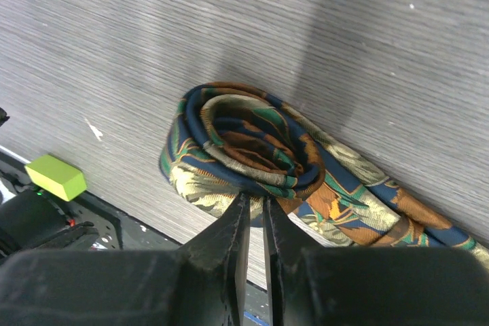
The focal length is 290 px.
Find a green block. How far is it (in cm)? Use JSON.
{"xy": [60, 178], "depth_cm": 28.9}
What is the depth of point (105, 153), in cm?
26.0
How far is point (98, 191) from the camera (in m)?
0.310
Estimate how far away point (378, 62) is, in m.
0.125
